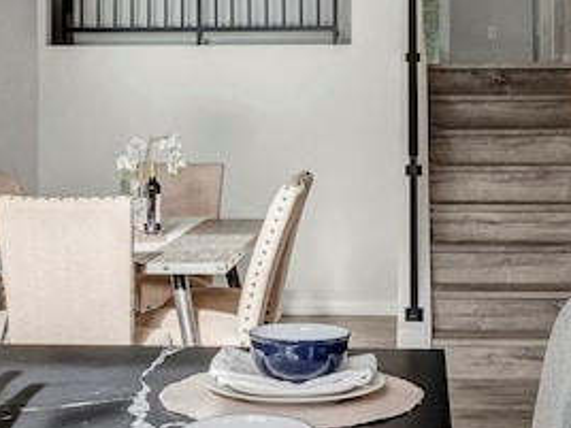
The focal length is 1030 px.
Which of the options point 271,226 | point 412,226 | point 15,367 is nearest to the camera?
point 15,367

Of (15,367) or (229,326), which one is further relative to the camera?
(229,326)

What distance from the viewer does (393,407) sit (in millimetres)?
1599

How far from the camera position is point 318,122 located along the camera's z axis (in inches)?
251

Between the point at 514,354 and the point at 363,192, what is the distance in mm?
1907

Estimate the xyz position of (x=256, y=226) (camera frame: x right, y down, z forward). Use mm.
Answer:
(-119, 51, 4380)

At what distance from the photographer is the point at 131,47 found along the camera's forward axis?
6.44 meters

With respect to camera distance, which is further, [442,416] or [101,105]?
[101,105]

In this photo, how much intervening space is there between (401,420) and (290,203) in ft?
6.82

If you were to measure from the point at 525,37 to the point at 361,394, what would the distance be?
7.91 meters

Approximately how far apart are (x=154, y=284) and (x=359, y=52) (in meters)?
2.26

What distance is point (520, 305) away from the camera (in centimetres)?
496

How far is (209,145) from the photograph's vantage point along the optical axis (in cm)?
647

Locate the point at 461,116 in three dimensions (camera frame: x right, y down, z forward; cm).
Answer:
(108, -60, 625)

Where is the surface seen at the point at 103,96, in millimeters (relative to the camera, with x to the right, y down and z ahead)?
(-1138, -738, 6493)

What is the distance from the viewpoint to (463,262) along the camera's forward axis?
17.2 feet

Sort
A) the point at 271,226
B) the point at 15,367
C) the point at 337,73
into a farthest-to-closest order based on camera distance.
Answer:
the point at 337,73 → the point at 271,226 → the point at 15,367

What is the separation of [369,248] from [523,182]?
3.83 ft

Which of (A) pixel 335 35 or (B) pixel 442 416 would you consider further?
(A) pixel 335 35

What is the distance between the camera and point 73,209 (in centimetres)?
325

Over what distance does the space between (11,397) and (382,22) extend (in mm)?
4844

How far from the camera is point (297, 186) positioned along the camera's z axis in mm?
3689

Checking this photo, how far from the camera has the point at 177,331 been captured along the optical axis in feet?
12.3
